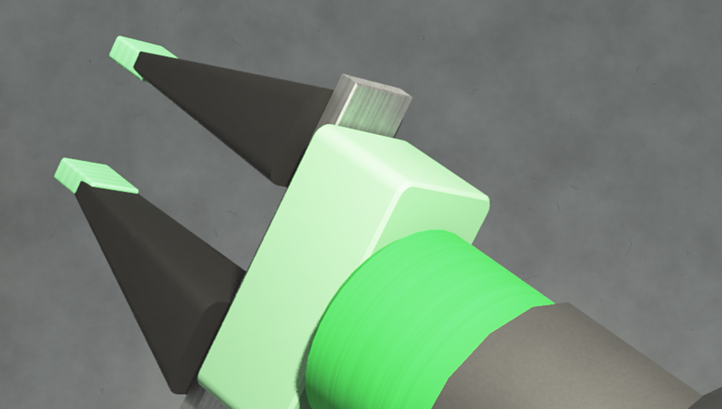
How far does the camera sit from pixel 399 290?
0.447m

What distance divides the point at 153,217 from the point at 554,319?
143 millimetres

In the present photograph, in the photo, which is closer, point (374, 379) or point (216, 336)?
point (374, 379)

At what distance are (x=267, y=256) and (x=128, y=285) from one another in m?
0.053

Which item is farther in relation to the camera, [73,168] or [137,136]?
[137,136]

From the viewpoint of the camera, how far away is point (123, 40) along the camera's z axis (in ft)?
1.748

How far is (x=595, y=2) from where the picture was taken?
1711mm

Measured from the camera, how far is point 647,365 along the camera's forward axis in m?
0.429

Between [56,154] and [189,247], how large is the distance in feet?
3.835

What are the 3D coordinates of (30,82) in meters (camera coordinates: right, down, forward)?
(-0.291, -0.108, 1.689)

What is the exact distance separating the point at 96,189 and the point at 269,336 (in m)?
0.086

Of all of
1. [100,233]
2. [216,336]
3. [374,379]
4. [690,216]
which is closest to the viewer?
[374,379]

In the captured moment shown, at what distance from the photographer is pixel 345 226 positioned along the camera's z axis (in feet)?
1.521

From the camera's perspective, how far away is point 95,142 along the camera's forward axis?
65.85 inches

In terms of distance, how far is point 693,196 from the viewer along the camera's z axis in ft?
5.437

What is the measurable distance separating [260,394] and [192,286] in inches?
1.50

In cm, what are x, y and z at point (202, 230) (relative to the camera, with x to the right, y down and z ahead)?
(-13.6, 2.2, 164.9)

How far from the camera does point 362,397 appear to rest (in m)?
0.445

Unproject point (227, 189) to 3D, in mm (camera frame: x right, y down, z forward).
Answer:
(-115, -13, 1660)

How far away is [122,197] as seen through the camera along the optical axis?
0.537m

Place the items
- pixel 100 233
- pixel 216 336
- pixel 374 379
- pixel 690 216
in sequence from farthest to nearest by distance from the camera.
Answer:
pixel 690 216, pixel 100 233, pixel 216 336, pixel 374 379

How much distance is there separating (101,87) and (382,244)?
1.254 m
